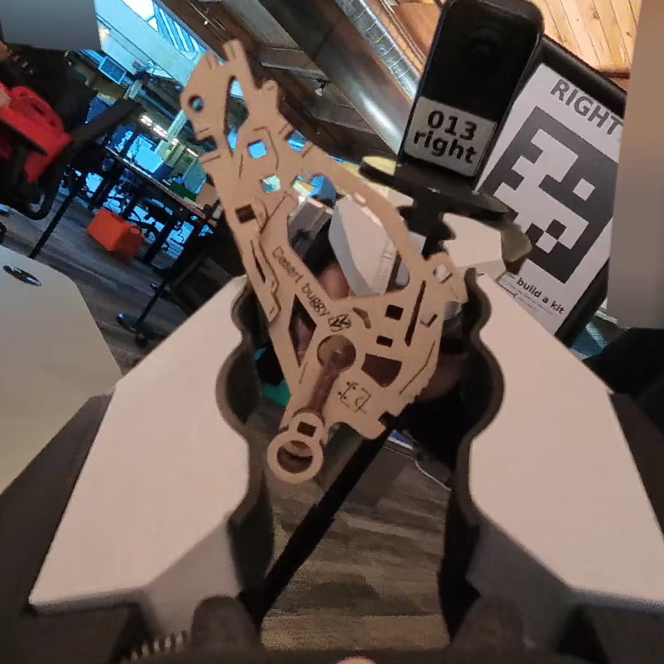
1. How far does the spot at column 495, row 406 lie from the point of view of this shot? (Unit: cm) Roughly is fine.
9
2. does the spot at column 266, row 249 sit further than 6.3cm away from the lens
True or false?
True
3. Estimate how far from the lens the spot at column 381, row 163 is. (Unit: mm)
244
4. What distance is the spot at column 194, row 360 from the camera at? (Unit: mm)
101
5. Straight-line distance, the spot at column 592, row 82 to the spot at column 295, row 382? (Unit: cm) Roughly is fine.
64
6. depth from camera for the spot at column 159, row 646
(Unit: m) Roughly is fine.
0.07
